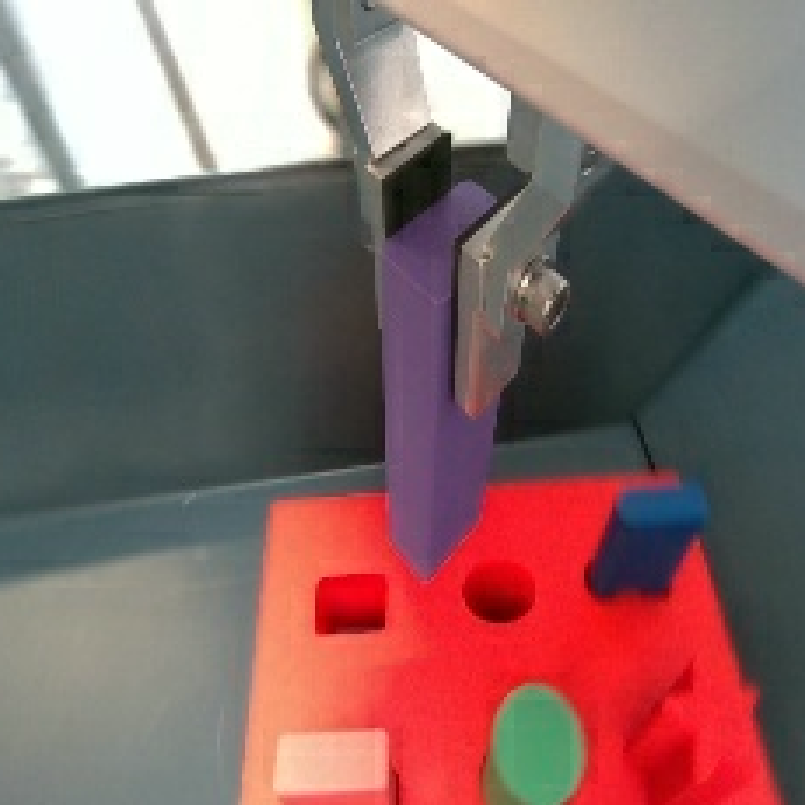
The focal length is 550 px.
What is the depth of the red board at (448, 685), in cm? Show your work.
Physical span ≈ 23.0 cm
Edge pixels: (253, 685), (743, 685)
Apparent span = 743 - 253 = 490 px
Depth = focal length × physical span / apparent span = 550 × 23.0 / 490 = 25.8 cm
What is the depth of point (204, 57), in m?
0.312
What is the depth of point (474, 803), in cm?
23.3
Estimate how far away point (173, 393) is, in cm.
33.4
